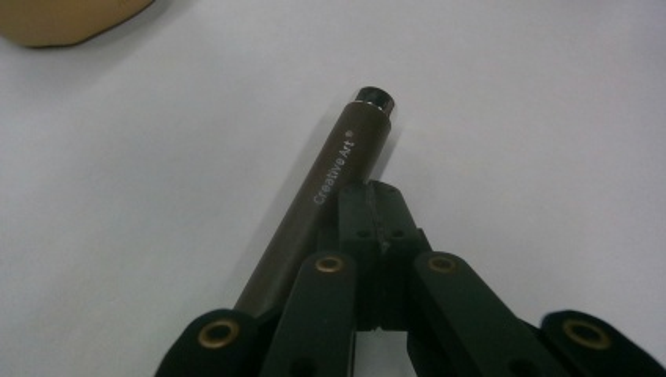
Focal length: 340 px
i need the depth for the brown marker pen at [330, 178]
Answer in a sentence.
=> In camera coordinates, the brown marker pen at [330, 178] has a depth of 9.1 centimeters.
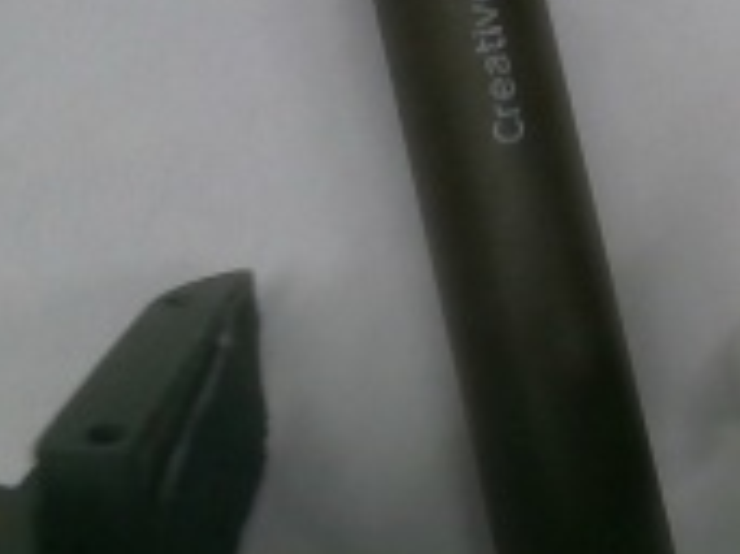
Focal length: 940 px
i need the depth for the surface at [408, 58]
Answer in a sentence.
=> In camera coordinates, the surface at [408, 58] has a depth of 9.3 centimeters.
